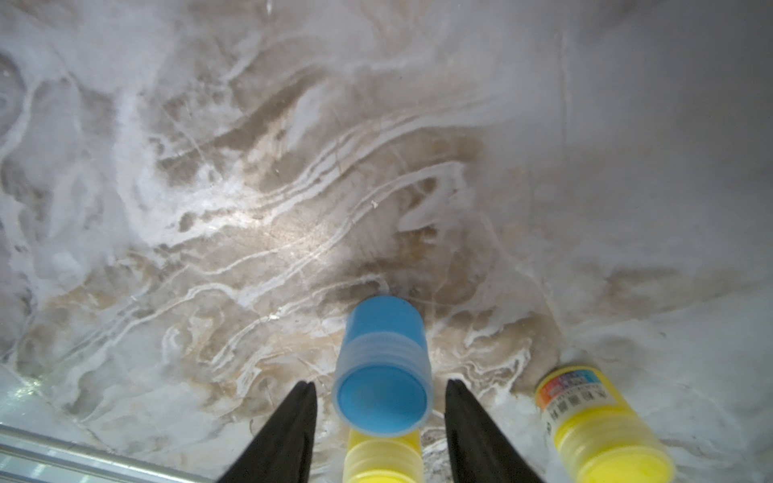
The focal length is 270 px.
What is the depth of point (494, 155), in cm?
9.1
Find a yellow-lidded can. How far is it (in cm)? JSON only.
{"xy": [610, 448], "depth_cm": 9.6}
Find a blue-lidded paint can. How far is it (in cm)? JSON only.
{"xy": [382, 386], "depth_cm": 8.6}
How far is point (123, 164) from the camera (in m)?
0.097
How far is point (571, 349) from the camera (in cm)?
11.9
